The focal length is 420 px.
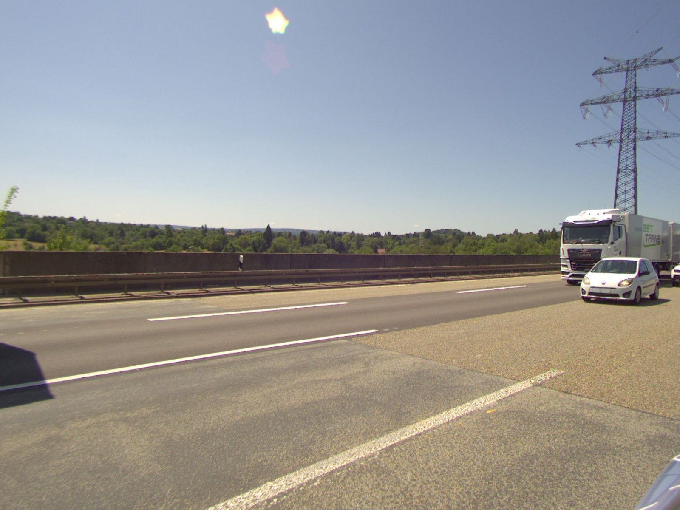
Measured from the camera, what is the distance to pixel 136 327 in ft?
27.2

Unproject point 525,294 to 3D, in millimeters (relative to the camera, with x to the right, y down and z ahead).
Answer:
(6926, 1425, 15611)

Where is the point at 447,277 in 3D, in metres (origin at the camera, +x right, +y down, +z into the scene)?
(6.23, 1.23, 24.19)

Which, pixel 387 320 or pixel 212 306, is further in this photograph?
pixel 212 306

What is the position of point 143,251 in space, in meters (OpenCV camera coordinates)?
(-6.78, -0.11, 14.74)

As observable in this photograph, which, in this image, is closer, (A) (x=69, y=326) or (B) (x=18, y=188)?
(A) (x=69, y=326)

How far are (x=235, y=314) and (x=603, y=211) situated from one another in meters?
19.1

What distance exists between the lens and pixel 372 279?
69.0 ft

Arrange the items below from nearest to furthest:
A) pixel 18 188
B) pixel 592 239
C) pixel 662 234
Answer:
pixel 18 188
pixel 592 239
pixel 662 234

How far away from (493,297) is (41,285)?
45.5ft

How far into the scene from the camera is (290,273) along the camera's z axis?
1729 cm

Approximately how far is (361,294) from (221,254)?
569 cm

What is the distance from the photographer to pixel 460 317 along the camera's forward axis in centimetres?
1004

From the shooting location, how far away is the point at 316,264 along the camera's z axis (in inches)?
770

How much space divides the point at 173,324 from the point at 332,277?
12.1 metres

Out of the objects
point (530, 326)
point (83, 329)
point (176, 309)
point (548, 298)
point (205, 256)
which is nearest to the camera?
point (83, 329)

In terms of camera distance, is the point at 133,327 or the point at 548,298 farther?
the point at 548,298

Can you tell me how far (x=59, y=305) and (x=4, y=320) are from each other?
257cm

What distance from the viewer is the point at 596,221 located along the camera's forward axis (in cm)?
2116

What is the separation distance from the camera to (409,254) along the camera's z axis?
2375 centimetres

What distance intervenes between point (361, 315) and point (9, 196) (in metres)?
16.5

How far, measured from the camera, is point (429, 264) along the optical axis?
24.9 metres

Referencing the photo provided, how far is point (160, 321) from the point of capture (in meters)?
9.11
